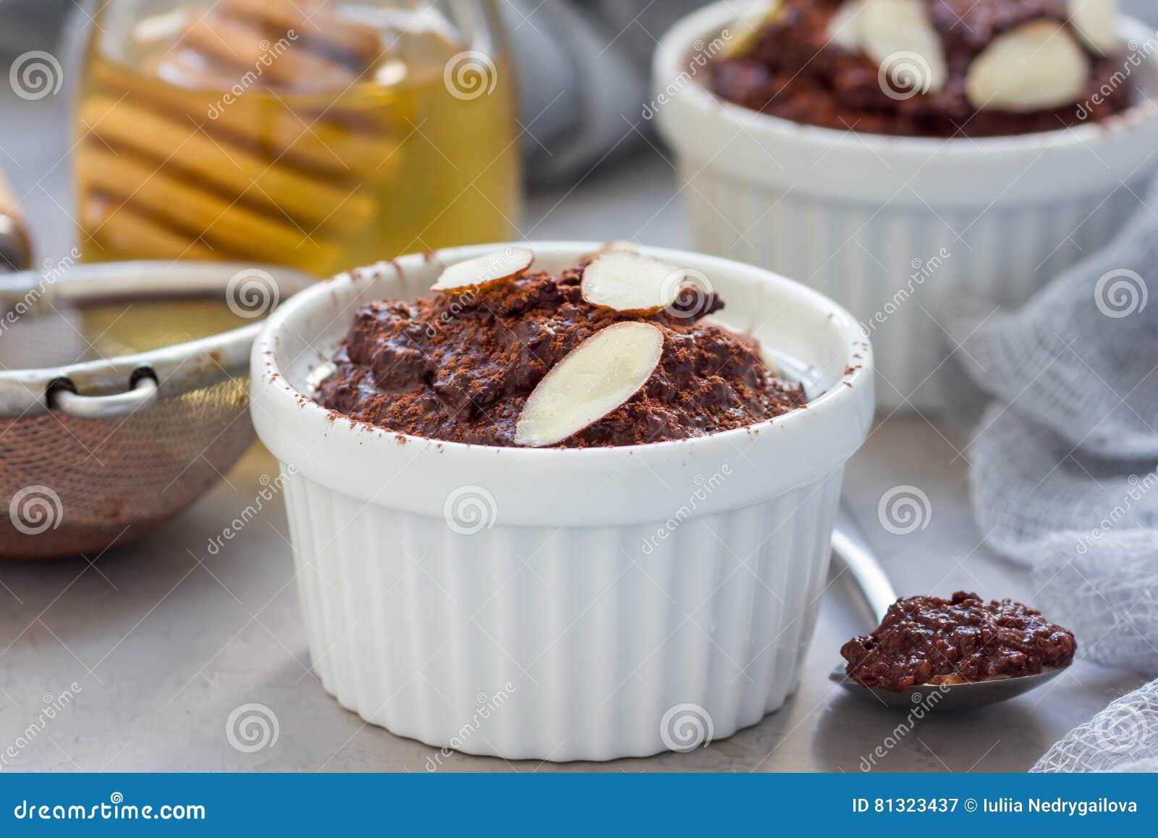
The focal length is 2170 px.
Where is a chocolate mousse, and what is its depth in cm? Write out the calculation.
Location: (555, 332)
Opposite edges: (336, 356), (798, 384)
Apparent span = sqrt((798 - 336)^2 + (384 - 356)^2) = 463 px
True span: about 6.4 cm
Depth = focal length * true span / apparent span = 2170 * 6.4 / 463 = 30.0 cm
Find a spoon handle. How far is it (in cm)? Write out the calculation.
Location: (862, 566)
Opposite edges: (837, 513), (884, 616)
Apparent span = sqrt((884 - 837)^2 + (616 - 513)^2) = 113 px
True span: about 1.8 cm
Depth = focal length * true span / apparent span = 2170 * 1.8 / 113 = 34.6 cm
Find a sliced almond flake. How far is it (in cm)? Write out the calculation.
Location: (590, 382)
Opposite edges: (515, 442), (658, 329)
Apparent span = sqrt((658 - 515)^2 + (442 - 329)^2) = 182 px
True span: about 2.4 cm
Depth = focal length * true span / apparent span = 2170 * 2.4 / 182 = 28.6 cm
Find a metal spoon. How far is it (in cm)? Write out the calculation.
Location: (877, 610)
Opposite edges: (833, 533), (974, 705)
Apparent span = sqrt((974 - 833)^2 + (705 - 533)^2) = 222 px
True span: about 3.3 cm
Depth = focal length * true span / apparent span = 2170 * 3.3 / 222 = 32.3 cm
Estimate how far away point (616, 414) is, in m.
0.289
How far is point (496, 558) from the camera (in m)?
0.286
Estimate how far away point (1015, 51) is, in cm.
38.8
